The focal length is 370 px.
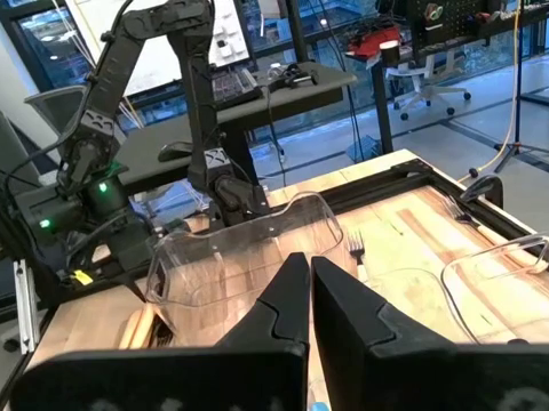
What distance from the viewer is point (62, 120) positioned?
203.8 centimetres

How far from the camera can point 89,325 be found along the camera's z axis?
1.989 feet

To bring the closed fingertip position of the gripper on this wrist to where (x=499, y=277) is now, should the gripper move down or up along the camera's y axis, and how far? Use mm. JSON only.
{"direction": "down", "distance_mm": 74}

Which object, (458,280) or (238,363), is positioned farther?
(458,280)

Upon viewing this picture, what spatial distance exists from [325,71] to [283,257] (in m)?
0.746

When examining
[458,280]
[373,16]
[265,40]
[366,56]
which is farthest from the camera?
[265,40]

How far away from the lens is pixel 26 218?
0.488 m

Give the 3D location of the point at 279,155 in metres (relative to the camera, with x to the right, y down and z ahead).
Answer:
(0.048, -0.438, 3.270)

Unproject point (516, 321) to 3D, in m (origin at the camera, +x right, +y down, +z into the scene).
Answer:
(0.269, 0.129, 0.403)

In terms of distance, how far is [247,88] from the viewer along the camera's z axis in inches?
42.62

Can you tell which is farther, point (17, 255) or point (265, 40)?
point (265, 40)

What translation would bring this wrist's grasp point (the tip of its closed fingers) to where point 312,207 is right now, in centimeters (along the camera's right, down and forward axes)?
(5.8, -1.6, 57.2)

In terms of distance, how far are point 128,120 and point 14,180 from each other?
248.3cm

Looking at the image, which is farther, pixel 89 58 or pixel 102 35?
pixel 89 58

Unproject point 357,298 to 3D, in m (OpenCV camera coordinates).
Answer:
(0.017, 0.019, 0.076)

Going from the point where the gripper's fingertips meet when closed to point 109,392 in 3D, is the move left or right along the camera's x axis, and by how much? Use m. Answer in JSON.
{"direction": "left", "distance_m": 0.029}

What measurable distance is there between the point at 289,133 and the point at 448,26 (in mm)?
1895

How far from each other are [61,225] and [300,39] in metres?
1.070

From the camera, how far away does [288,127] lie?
3.690 metres

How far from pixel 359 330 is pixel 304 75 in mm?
1117

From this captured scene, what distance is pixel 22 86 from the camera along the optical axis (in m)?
3.024

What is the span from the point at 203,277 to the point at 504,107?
3355 mm

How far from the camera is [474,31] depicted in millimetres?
2079

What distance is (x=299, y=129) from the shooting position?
372.7cm

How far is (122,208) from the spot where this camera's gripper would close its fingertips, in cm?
49.3

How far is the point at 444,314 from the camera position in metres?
0.438

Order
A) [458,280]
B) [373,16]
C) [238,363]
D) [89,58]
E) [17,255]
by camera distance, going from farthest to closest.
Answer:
[89,58] → [373,16] → [17,255] → [458,280] → [238,363]
